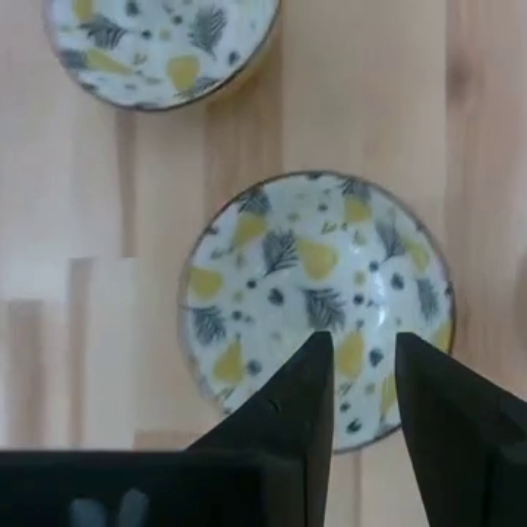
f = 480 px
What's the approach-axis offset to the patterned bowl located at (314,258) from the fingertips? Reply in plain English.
The fingertips would draw level with the patterned bowl located at (314,258) after a forward move of 13.7 centimeters.
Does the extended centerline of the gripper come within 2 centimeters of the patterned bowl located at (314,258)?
no
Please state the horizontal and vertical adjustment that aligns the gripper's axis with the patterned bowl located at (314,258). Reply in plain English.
The alignment correction needed for the patterned bowl located at (314,258) in the gripper's own frame is 1.3 centimeters left and 2.8 centimeters down.
